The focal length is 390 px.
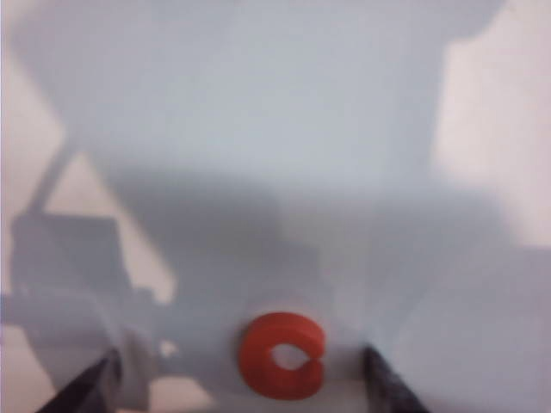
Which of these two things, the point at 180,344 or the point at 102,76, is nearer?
the point at 102,76

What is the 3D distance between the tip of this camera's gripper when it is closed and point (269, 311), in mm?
12

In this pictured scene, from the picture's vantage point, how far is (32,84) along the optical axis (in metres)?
0.085

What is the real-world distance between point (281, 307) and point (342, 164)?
1.55 inches

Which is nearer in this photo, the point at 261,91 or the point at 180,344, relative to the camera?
the point at 261,91

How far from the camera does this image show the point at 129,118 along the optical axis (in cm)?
8.5

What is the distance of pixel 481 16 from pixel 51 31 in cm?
8.3

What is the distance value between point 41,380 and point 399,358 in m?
0.104

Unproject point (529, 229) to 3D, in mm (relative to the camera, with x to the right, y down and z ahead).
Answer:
(53, 5, 83)

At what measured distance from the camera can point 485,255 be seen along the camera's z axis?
3.42 inches

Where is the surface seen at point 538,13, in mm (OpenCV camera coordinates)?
(46, -34, 69)

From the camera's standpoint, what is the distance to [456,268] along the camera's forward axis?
0.089 metres

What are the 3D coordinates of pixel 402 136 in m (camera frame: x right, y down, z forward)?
(0.025, -0.014, 0.079)

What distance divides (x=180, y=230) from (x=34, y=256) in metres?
0.041

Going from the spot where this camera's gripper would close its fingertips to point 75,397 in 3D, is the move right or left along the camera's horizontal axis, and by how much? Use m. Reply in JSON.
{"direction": "left", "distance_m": 0.031}

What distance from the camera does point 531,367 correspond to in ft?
0.315

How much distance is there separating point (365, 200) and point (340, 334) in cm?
3.6

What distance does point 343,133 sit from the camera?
0.265 ft

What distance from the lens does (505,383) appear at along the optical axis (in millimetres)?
98

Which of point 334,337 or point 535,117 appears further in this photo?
point 334,337

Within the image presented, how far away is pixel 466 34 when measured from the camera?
72mm

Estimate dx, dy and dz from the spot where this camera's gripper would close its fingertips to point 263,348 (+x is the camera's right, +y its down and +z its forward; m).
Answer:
(0.005, -0.001, 0.004)

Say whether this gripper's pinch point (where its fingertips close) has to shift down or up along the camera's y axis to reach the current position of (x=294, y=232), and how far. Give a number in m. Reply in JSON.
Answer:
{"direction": "up", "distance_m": 0.031}

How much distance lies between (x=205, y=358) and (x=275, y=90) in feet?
0.239

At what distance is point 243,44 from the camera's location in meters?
0.077
